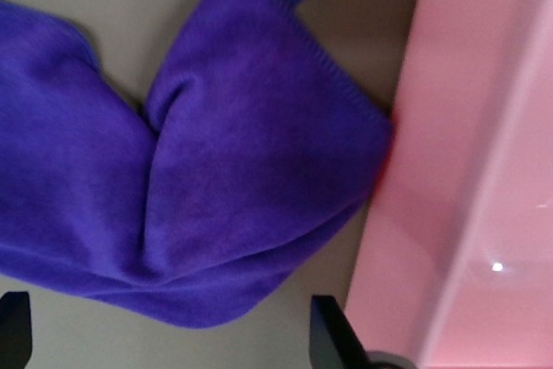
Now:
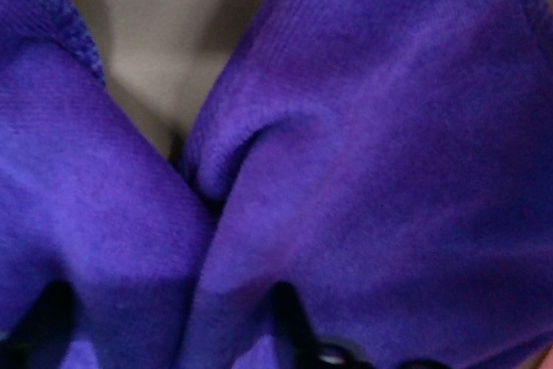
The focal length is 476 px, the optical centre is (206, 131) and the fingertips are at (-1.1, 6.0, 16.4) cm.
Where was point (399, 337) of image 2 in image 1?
[256, 201]
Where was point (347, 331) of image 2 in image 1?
[227, 197]
